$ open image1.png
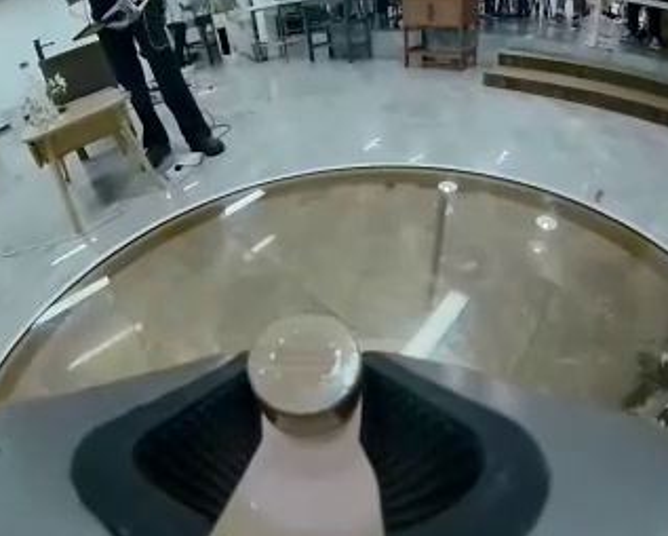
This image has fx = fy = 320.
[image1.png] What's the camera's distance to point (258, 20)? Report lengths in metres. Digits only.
3.41
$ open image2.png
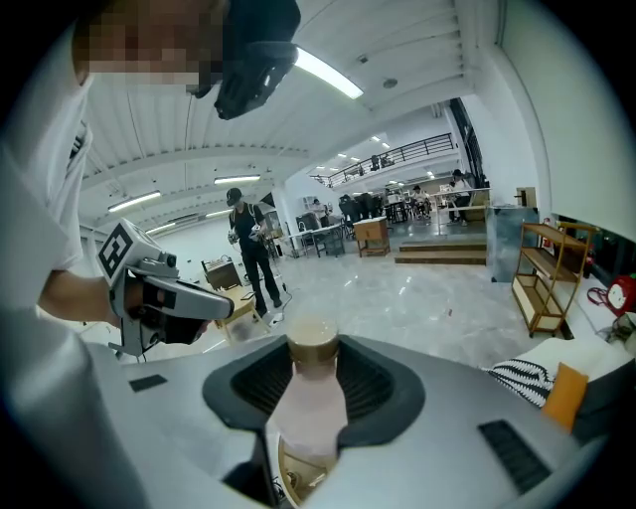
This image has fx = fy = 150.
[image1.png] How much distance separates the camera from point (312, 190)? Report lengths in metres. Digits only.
0.36
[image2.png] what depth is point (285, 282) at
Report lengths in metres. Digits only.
2.91
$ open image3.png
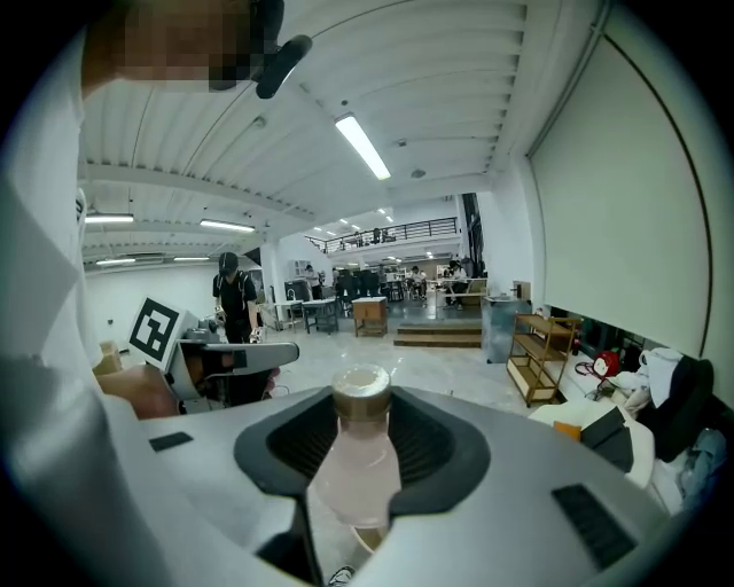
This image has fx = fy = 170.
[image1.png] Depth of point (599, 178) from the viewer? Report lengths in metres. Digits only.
1.01
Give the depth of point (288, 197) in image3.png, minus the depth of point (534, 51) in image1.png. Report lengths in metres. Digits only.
0.98
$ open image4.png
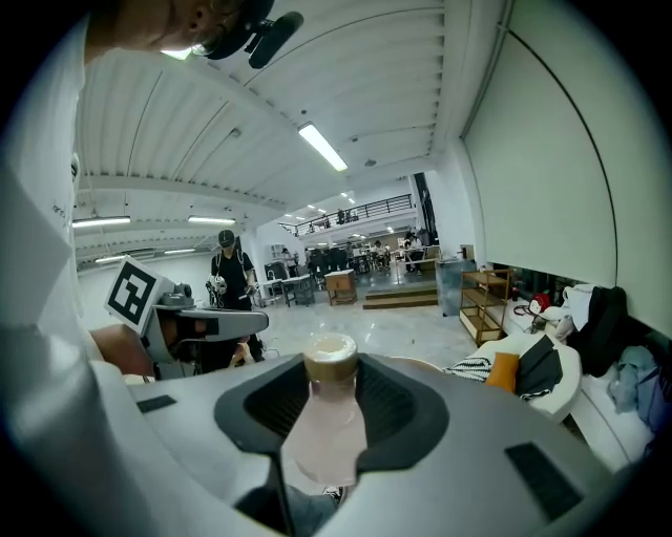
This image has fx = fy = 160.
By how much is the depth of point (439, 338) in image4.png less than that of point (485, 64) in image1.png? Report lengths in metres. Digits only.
0.73
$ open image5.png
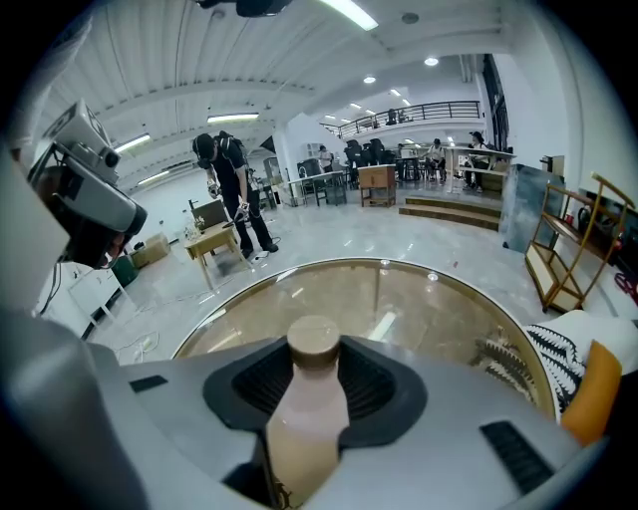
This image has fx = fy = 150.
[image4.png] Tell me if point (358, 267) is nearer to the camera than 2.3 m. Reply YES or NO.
NO.
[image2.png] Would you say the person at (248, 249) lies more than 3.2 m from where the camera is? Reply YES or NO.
NO.
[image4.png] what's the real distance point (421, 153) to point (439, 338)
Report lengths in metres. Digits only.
3.31
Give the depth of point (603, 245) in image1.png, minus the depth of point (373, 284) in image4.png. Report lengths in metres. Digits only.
-3.60
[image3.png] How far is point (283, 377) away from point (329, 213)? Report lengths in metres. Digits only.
3.38
